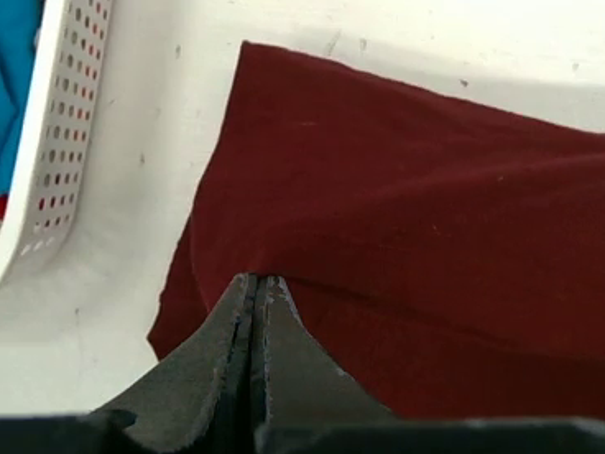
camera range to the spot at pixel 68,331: 35 centimetres
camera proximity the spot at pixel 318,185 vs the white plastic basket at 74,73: the spot at pixel 318,185
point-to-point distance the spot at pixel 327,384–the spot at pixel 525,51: 27 centimetres
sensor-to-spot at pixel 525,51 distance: 31 centimetres
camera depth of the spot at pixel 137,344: 35 centimetres
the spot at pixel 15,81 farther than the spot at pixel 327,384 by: 18 centimetres
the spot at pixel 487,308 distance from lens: 24 centimetres
